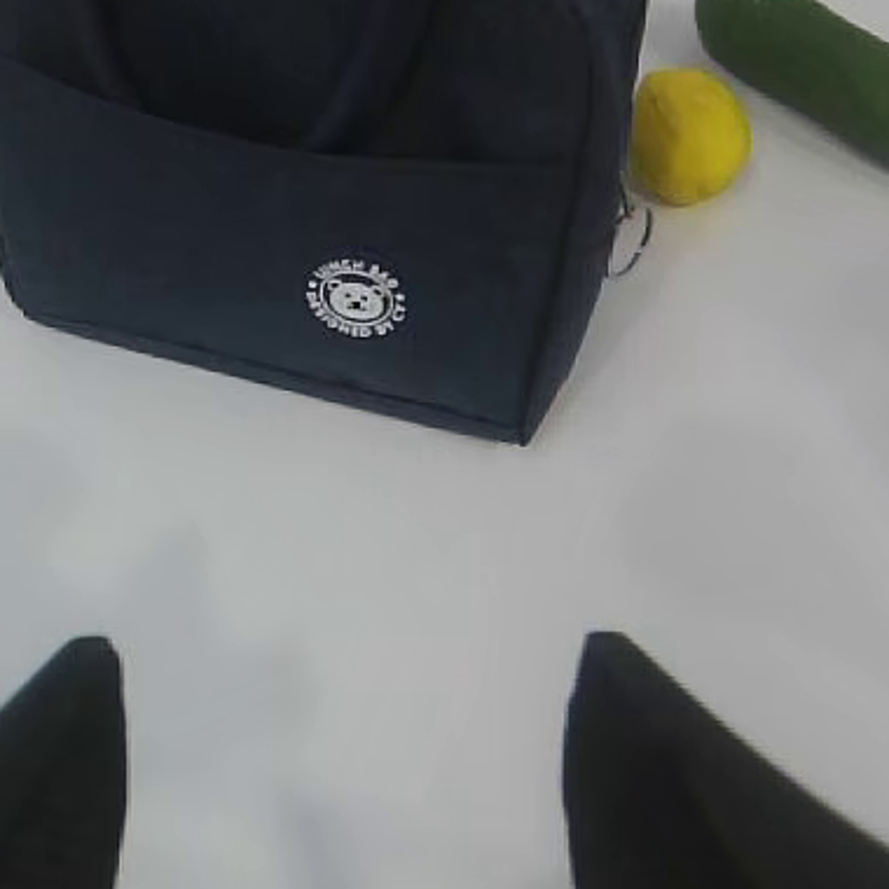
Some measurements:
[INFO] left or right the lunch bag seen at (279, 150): left
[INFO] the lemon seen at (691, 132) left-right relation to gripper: right
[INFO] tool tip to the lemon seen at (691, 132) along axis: 40 centimeters
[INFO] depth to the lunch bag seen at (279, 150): 35 centimeters
